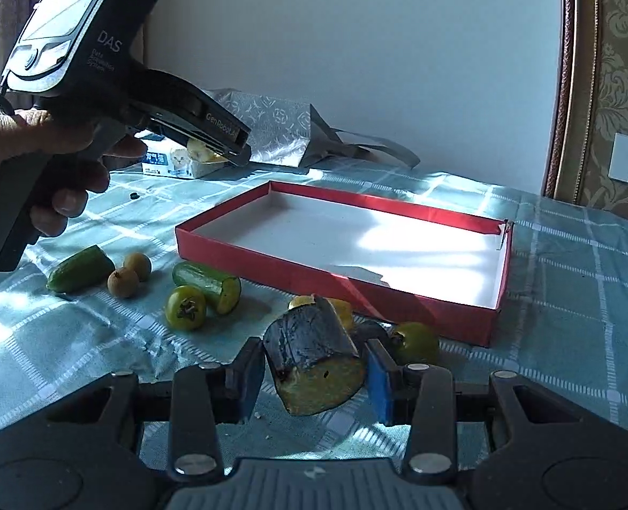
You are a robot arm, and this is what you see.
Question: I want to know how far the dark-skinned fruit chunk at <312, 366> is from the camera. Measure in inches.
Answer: 4.6 in

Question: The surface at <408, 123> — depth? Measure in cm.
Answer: 85.6 cm

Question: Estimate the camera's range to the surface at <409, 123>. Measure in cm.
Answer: 85.3 cm

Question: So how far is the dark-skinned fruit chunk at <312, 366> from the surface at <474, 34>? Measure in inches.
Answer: 32.8 in

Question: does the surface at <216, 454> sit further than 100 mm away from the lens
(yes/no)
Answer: no

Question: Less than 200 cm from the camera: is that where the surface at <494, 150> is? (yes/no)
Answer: yes

